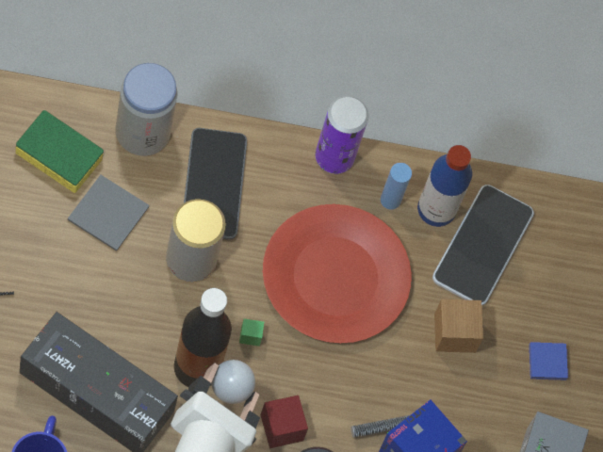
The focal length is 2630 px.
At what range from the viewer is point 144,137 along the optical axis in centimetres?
338.0

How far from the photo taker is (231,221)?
340.6 cm

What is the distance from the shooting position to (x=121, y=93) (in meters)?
3.335

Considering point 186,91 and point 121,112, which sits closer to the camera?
point 121,112

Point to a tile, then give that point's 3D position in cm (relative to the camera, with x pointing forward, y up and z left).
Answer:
(547, 361), at (338.2, -17.4, -31.7)

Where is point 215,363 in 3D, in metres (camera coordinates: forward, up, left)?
(3.176, -0.167, 0.104)

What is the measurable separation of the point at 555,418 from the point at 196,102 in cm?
139.8

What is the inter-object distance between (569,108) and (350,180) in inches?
47.91

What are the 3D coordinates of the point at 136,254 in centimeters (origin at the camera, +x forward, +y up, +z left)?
(338.0, -3.7, 21.3)

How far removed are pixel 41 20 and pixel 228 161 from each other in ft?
3.895

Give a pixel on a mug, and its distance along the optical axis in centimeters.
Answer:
(40,440), 318.0 centimeters

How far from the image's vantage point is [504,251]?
11.276ft

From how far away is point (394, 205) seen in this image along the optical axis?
343.9 centimetres

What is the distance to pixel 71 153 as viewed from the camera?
3.393 meters

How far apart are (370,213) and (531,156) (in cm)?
115.5

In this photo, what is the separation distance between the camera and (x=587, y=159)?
14.972ft

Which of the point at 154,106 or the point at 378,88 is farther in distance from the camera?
the point at 378,88

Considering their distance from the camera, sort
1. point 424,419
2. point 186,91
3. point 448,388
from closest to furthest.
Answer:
point 424,419 → point 448,388 → point 186,91

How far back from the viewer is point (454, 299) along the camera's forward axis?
3353 millimetres
